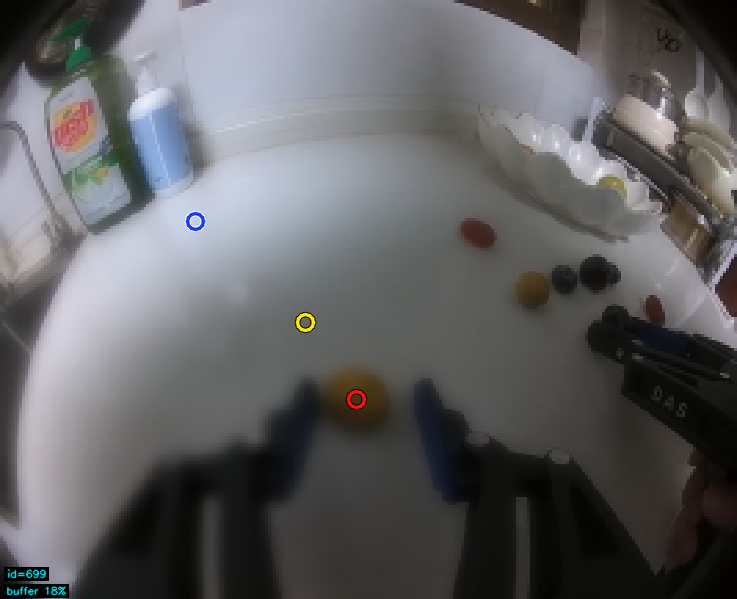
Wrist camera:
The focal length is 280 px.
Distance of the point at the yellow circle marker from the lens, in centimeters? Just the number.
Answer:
15.2
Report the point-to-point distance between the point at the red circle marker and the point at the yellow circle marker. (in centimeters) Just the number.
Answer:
6.4
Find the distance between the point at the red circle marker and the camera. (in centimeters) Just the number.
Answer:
10.3
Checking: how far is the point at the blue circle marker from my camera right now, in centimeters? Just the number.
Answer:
21.8
